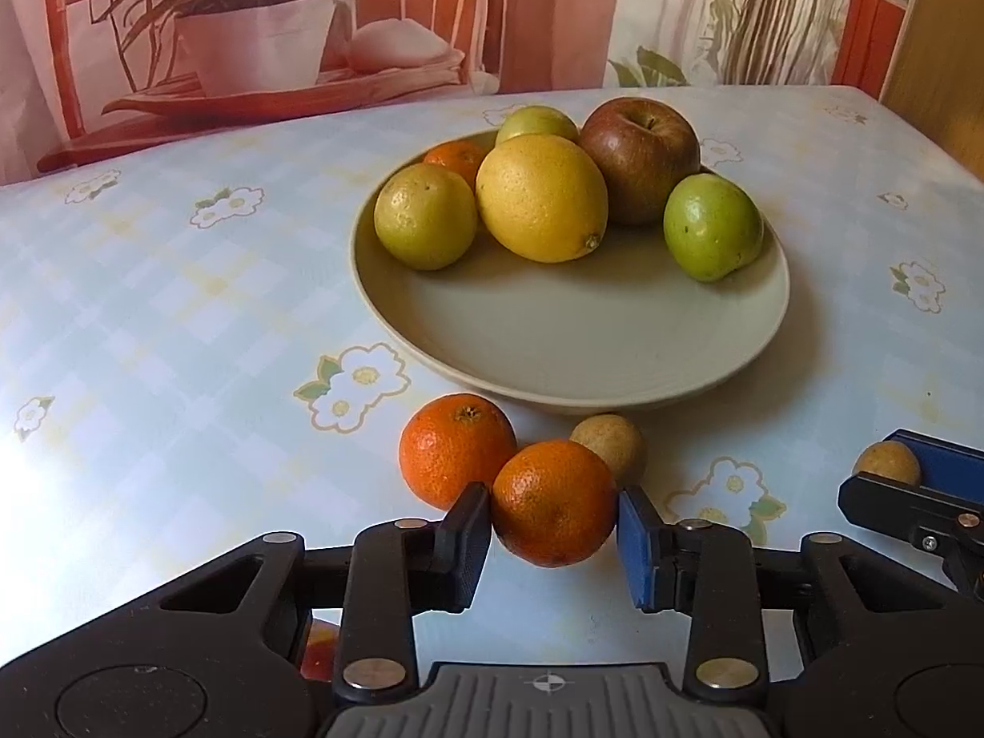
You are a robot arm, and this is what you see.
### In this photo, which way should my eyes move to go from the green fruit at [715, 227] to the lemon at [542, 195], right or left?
left

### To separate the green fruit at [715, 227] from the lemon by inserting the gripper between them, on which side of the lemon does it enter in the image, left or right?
right

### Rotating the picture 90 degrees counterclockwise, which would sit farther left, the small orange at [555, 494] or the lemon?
the lemon

